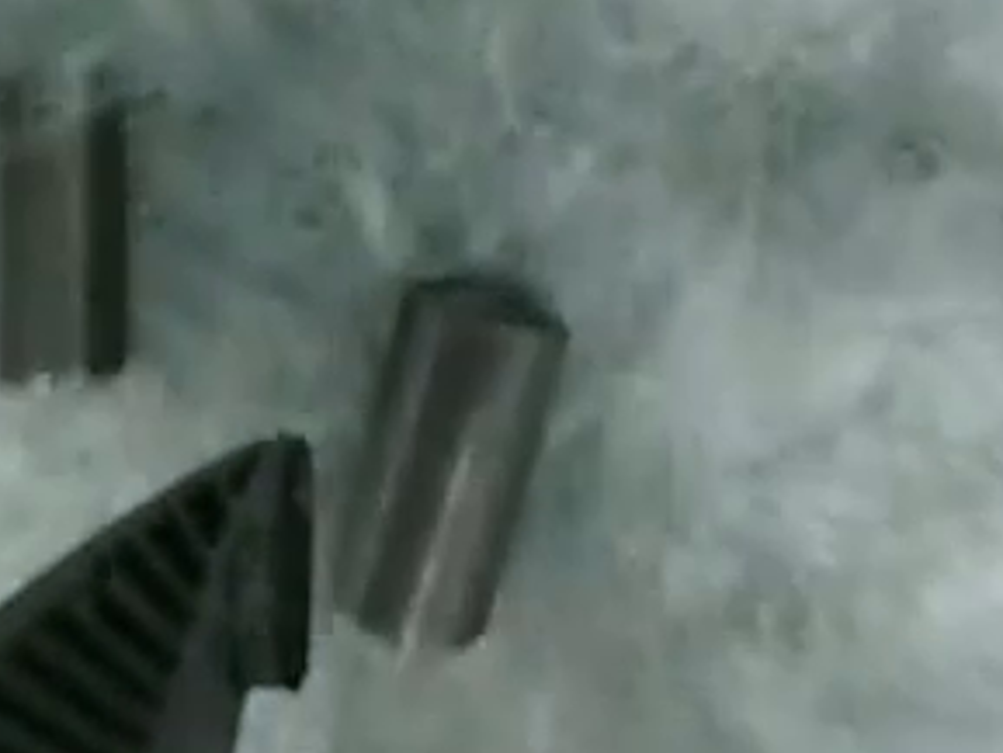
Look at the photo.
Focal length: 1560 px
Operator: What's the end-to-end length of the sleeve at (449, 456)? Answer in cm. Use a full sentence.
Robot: The true length of the sleeve at (449, 456), not its pixel size, is 4.0 cm.
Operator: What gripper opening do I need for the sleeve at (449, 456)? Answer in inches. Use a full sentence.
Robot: For the sleeve at (449, 456), the width is 0.7 in.
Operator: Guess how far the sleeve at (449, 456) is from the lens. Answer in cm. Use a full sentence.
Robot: The sleeve at (449, 456) is at a depth of 16.2 cm.
